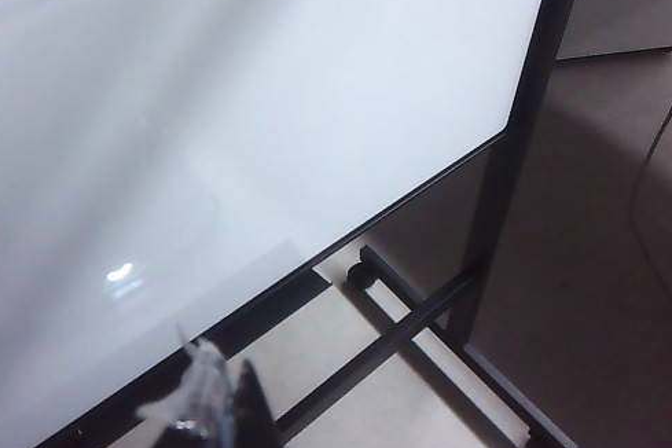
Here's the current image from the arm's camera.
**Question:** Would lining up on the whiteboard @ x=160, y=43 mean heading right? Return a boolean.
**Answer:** false

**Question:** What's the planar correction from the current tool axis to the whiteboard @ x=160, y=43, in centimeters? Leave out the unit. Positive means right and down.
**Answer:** (-7.2, 5.5)

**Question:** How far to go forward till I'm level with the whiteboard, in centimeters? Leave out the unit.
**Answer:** 29.1

